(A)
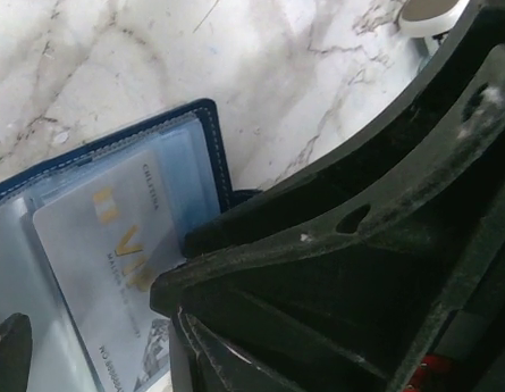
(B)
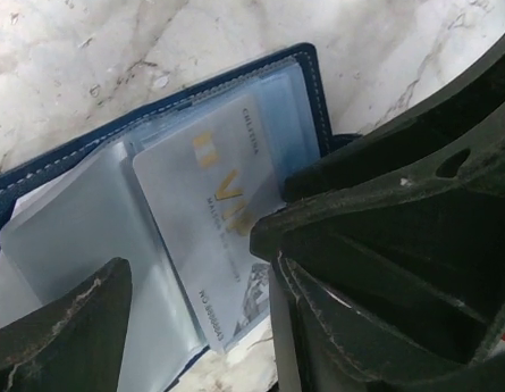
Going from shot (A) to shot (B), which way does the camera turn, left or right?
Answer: left
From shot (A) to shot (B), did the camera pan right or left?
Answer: left
